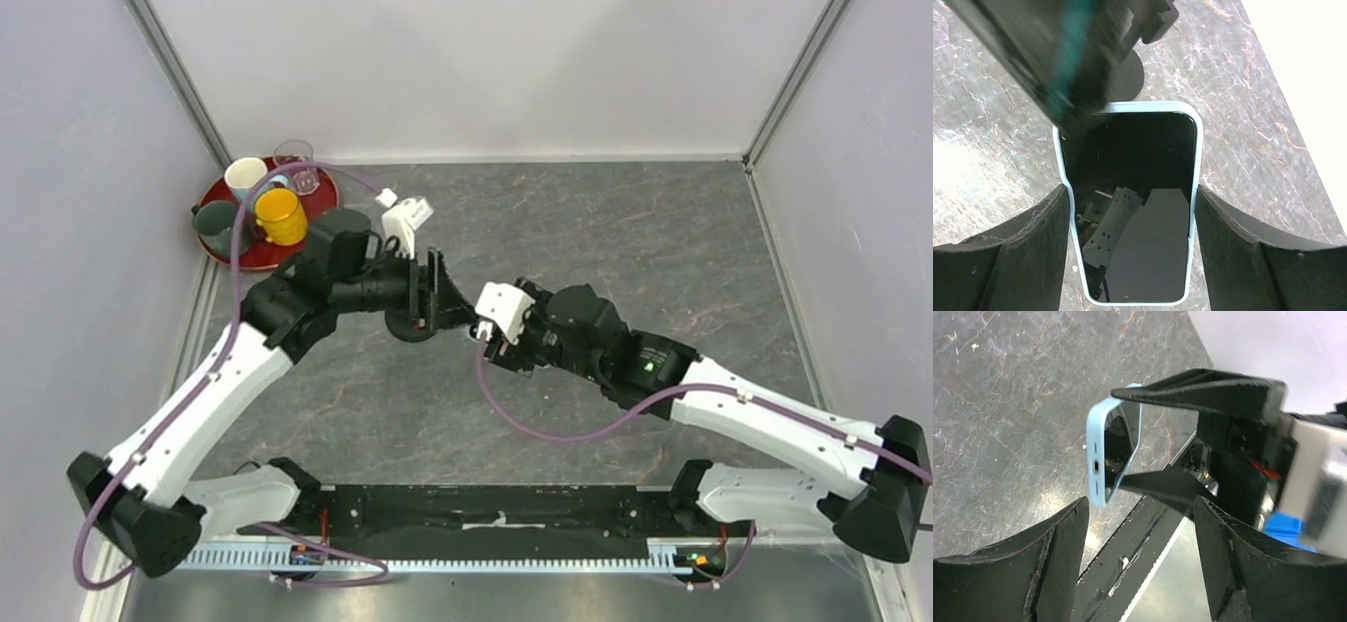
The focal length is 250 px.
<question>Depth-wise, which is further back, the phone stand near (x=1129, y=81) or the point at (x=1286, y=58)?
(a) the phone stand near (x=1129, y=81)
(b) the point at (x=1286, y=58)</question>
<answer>(b)</answer>
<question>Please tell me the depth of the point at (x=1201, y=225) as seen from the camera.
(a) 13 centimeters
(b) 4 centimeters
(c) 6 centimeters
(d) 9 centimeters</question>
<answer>(a)</answer>
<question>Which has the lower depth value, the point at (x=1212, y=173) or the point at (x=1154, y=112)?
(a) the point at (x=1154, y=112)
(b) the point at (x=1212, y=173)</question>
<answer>(a)</answer>
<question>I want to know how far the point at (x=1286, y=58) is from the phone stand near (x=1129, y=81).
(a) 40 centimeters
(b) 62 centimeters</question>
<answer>(a)</answer>
